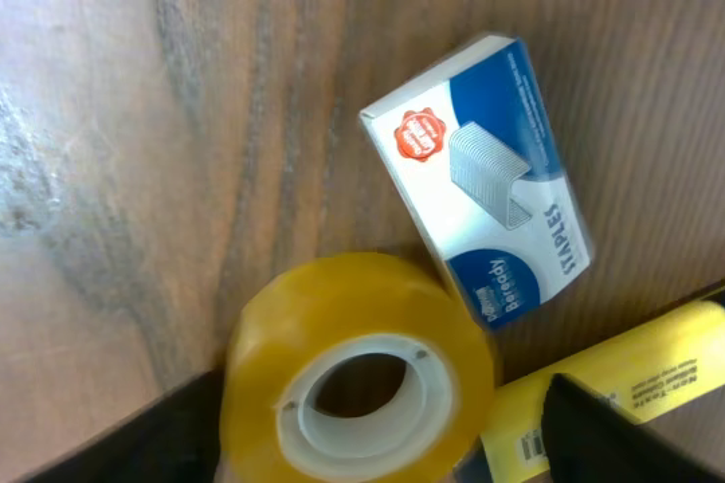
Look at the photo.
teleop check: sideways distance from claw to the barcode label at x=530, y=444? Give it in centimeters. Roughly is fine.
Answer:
right: 4 centimeters
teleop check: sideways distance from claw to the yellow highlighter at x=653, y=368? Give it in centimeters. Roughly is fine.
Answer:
right: 7 centimeters
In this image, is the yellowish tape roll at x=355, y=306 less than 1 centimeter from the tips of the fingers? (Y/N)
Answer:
N
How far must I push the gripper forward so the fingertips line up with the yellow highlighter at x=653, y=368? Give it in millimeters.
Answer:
around 15 millimeters
